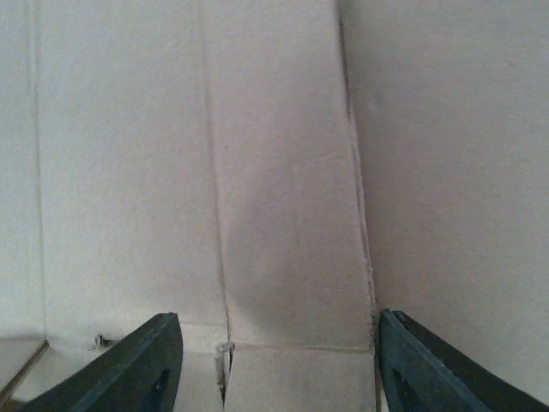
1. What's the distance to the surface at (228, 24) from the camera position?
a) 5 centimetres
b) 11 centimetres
b)
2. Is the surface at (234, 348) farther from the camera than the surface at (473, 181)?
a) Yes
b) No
a)
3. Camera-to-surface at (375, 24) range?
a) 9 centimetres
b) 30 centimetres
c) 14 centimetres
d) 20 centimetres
a)
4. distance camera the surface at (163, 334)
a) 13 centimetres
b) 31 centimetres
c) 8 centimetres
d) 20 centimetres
c)
